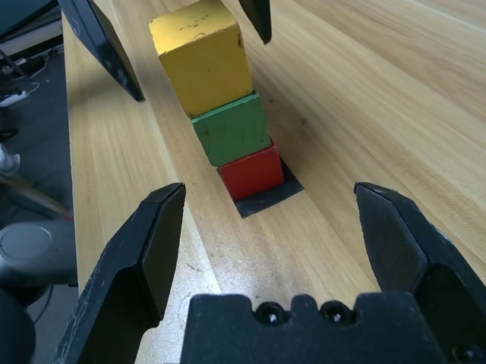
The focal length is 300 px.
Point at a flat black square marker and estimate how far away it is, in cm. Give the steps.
Position in the image: (272, 199)
Edges: (240, 215), (294, 175)
Size in the image = √((294 - 240)² + (215 - 175)²) = 67 px
Physical size ≈ 5.0 cm
Distance = focal length · physical size / size in the image = 300 · 5.0 / 67 = 22.4 cm
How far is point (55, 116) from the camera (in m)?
1.980
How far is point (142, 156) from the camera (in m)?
0.269
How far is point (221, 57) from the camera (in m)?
0.144
